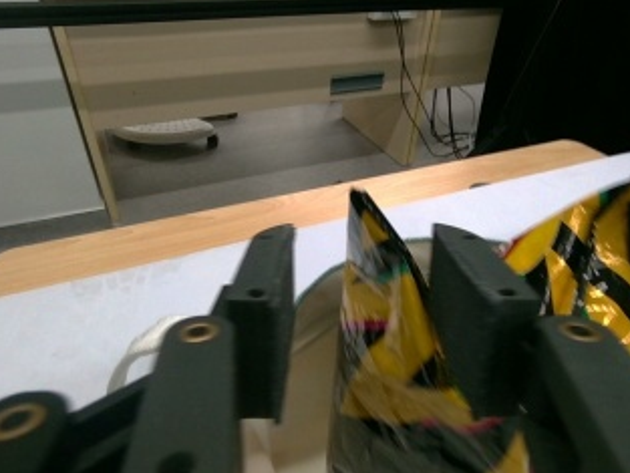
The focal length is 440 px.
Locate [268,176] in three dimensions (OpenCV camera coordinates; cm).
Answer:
(-18.5, -24.2, 174.9)

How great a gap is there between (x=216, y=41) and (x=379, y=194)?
3.275 feet

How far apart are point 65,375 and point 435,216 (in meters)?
0.36

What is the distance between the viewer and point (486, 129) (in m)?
1.55

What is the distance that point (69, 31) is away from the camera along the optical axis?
1131 mm

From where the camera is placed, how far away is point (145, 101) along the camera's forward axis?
1.31m

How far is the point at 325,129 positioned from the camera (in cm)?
214.0

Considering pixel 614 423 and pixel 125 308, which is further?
pixel 125 308

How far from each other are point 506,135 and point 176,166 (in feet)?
4.15

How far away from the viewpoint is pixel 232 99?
1413 mm

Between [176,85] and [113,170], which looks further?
[113,170]

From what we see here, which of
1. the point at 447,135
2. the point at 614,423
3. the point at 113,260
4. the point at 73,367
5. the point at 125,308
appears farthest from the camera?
the point at 447,135

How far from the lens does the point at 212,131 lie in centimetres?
188.3

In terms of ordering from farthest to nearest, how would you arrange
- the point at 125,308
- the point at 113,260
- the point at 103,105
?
the point at 103,105 > the point at 113,260 > the point at 125,308

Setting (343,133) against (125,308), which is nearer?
(125,308)

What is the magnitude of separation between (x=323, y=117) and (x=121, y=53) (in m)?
1.21

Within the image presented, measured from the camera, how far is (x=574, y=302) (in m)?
0.14

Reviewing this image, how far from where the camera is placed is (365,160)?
6.226 feet

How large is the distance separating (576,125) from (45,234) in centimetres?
178.7

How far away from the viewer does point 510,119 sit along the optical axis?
1462 mm

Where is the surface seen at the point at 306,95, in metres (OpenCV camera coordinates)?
(-0.028, -0.490, 1.515)

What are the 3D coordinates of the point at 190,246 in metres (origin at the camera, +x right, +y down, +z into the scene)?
(-0.125, 0.010, 0.439)

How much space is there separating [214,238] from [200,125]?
155.6 cm
